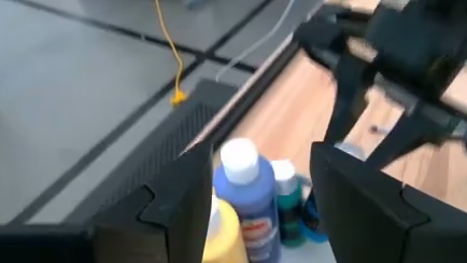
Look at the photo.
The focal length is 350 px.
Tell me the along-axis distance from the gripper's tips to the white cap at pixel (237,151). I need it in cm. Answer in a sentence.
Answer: For the fingertips to be even with the white cap at pixel (237,151), the arm must advance 13.5 cm.
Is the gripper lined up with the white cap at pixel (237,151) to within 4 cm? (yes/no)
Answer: no
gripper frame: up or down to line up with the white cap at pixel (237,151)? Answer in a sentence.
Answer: For pointing at the white cap at pixel (237,151), the required vertical shift in the gripper's own frame is down.
